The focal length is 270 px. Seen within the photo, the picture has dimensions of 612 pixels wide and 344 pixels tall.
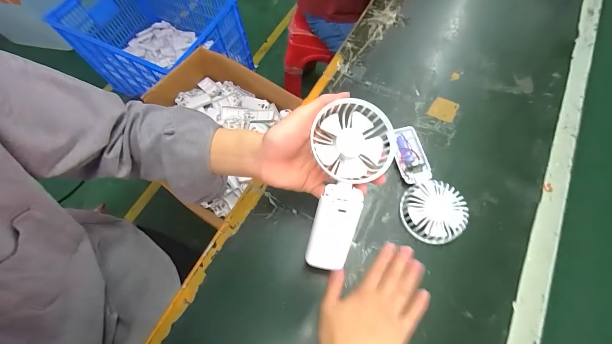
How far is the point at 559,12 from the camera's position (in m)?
0.551

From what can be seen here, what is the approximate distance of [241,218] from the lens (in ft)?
1.342

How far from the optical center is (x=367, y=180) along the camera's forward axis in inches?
10.79

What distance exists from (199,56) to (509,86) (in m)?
0.796

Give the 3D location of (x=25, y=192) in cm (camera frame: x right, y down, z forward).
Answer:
(-27.8, 2.0, 26.4)

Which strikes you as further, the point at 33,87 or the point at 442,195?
the point at 442,195

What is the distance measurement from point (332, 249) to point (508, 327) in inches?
9.98

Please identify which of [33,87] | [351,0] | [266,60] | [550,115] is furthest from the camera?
[266,60]

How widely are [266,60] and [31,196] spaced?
1337mm

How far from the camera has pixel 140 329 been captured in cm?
45.6

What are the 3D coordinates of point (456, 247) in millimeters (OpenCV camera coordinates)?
(215, 108, 379)

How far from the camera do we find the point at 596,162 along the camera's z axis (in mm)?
647

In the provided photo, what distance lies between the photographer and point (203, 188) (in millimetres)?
357

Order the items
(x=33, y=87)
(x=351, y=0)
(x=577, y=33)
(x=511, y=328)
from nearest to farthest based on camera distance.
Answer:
(x=33, y=87) → (x=511, y=328) → (x=577, y=33) → (x=351, y=0)

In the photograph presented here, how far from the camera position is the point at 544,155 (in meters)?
0.424

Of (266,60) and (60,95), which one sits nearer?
(60,95)

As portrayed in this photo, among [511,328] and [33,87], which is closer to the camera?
[33,87]

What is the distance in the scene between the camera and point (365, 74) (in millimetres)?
505

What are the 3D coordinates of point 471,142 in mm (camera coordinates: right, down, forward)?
(274, -50, 440)

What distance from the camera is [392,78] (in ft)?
1.640

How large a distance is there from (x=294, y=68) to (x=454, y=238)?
795mm

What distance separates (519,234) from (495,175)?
0.091m

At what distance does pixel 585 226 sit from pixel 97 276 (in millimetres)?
850
